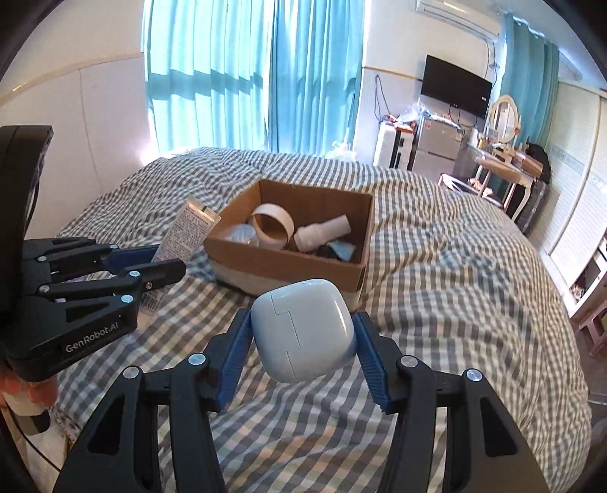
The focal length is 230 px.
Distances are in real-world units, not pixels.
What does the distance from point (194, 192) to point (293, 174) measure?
29.0 centimetres

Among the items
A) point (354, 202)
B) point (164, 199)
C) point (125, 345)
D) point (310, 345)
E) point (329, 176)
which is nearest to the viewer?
point (310, 345)

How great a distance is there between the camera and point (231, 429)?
6.58 inches

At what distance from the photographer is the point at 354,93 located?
188.1 centimetres

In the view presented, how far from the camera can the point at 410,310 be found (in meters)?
0.269

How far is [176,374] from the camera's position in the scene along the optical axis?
0.207 feet

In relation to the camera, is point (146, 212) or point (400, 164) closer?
point (146, 212)

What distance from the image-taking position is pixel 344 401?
182mm

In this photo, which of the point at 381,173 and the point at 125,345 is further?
the point at 381,173

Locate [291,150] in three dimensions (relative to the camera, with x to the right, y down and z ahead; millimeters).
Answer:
(-127, -1164, 2423)

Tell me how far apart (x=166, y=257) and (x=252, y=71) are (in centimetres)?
216.8

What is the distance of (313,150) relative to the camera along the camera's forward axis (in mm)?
2384

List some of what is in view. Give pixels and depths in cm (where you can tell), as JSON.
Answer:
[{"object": "tape roll", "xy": [271, 225]}, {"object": "tube", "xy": [187, 233], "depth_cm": 16.8}, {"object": "white bottle", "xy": [322, 233], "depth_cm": 41.0}, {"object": "box", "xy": [303, 265], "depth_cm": 26.9}, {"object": "pale blue-white earbud case", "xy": [303, 330], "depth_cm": 10.6}]

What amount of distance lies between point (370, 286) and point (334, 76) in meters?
2.328

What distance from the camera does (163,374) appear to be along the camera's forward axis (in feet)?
0.218

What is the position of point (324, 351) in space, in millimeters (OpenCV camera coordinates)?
(10, 45, 102)

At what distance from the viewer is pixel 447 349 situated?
0.203 meters

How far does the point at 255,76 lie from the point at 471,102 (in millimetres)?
2076
